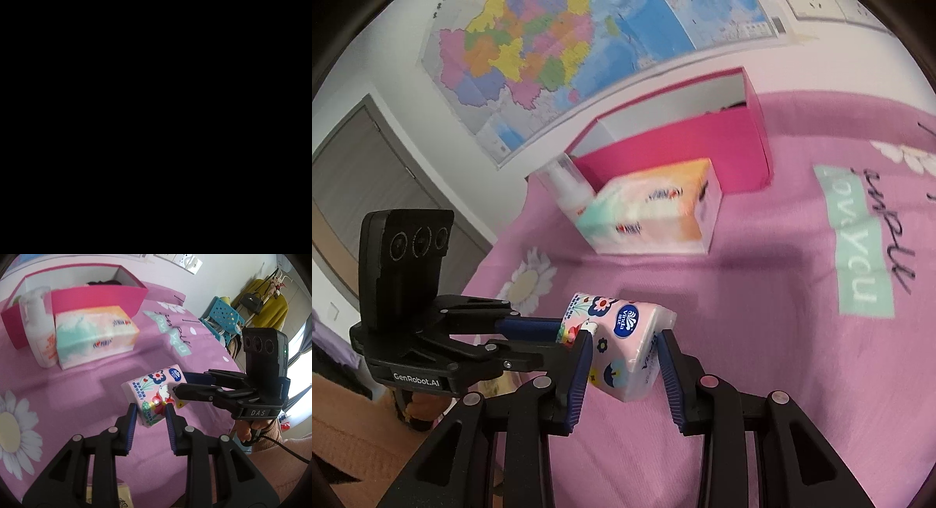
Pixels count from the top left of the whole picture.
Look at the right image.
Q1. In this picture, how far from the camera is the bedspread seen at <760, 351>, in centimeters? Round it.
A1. 13 cm.

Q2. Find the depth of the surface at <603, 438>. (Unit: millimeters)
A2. 140 mm.

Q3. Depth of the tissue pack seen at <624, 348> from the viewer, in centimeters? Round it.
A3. 11 cm.

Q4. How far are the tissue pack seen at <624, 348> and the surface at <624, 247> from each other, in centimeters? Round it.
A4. 14 cm.

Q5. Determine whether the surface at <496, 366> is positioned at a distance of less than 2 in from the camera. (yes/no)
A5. No.

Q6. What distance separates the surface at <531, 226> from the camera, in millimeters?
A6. 483 mm.

